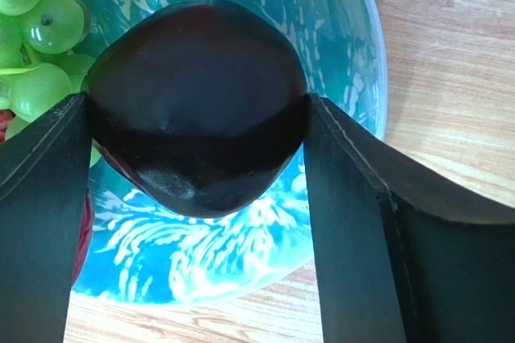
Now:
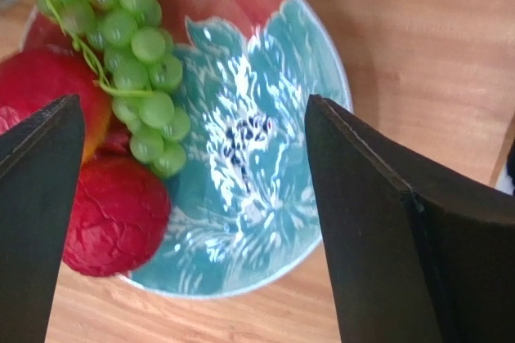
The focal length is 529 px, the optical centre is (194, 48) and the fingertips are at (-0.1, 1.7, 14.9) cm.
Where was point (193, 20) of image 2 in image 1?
out of view
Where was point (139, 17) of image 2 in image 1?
out of view
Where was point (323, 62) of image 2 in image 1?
out of view
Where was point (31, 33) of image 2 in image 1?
out of view
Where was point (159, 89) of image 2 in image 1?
[43, 55]
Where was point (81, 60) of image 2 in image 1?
out of view
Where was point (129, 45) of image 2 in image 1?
out of view
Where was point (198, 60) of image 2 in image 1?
out of view
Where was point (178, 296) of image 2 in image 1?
[122, 303]
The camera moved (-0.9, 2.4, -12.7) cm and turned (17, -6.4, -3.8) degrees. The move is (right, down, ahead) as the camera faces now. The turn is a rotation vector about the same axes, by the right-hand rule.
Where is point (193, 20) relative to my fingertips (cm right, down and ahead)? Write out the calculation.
Same point in image 1: out of view, so can't triangulate
Estimated depth: about 30.9 cm
Right of the camera = (x - centre x) * depth / focal length = (193 - 194) * 30.9 / 529 = -0.1 cm
Down from the camera = (y - centre y) * depth / focal length = (20 - 48) * 30.9 / 529 = -1.6 cm
From the fingertips = (right, down, depth) - fingertips = (-0.1, -1.6, 30.9) - (-0.1, 1.7, 14.9) = (0.0, -3.3, 16.0) cm
Would closing now pinch that exact spot? no
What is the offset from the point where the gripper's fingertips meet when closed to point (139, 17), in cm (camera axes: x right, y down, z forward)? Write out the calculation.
Same point in image 1: out of view, so can't triangulate
Estimated depth: about 28.4 cm
Right of the camera = (x - centre x) * depth / focal length = (139 - 194) * 28.4 / 529 = -3.0 cm
Down from the camera = (y - centre y) * depth / focal length = (17 - 48) * 28.4 / 529 = -1.7 cm
From the fingertips = (right, down, depth) - fingertips = (-3.0, -1.7, 28.4) - (-0.1, 1.7, 14.9) = (-2.9, -3.4, 13.5) cm
Would closing now pinch that exact spot? no
